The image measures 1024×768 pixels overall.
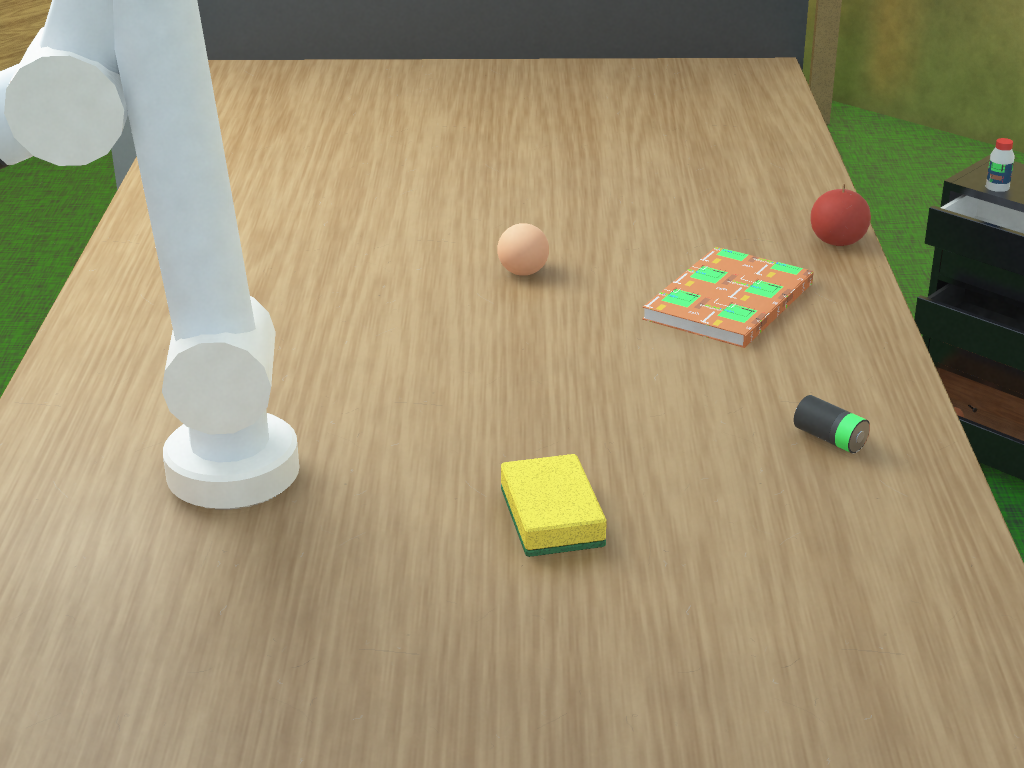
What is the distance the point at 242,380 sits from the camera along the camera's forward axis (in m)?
1.300

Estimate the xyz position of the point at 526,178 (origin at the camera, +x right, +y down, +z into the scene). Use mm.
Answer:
(18, -256, 1975)

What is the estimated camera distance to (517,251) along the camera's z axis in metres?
1.703

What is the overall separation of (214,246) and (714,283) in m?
0.622

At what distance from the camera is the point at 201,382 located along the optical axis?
1.297 metres

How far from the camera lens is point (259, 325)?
1341 mm

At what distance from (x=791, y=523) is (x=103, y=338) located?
2.405 feet

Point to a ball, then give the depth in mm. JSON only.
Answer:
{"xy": [523, 249], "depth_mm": 1702}

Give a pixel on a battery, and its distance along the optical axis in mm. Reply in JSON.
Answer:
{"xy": [831, 424], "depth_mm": 1418}

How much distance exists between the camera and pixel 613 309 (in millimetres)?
1668

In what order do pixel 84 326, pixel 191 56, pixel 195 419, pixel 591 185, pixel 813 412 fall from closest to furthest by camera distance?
pixel 191 56 → pixel 195 419 → pixel 813 412 → pixel 84 326 → pixel 591 185

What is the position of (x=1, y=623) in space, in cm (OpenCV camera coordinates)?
(-39.4, 18.5, 122.3)

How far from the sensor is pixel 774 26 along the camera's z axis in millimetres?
2342

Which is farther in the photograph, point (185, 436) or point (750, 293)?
point (750, 293)

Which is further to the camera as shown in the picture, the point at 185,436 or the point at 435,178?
the point at 435,178

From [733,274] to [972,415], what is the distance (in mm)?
1643

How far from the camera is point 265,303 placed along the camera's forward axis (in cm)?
168.6

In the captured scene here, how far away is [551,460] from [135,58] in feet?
1.571

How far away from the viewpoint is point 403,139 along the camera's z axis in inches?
82.34
